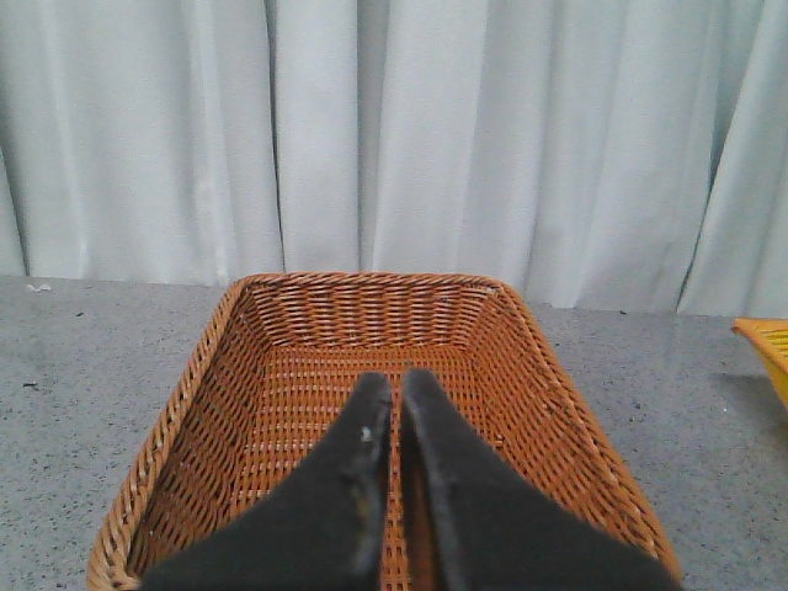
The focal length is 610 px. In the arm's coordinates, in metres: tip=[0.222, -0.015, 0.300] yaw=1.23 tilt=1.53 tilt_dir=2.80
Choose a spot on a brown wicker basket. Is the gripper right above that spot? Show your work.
Brown wicker basket: at (246, 357)
Where the gripper would land: below the image
Offset right in the image ≈ -0.092 m
Offset up in the image ≈ 0.302 m
Image right, in the arm's axes = (cos(yaw), sin(yaw)) = (cos(1.23), sin(1.23)) = (0.334, 0.942)
Image up, in the arm's axes = (-sin(yaw), cos(yaw)) = (-0.942, 0.334)
Move = offset right × image right + offset up × image up = -0.092 × (0.334, 0.942) + 0.302 × (-0.942, 0.334) = (-0.315, 0.014) m
Goal = tip + move = (0.222, -0.015) + (-0.315, 0.014) = (-0.093, -0.001) m
Distance to move = √((-0.315)² + 0.014²) = 0.315 m
Lined up (within 0.02 m)? 0.315 ≥ 0.02, so no
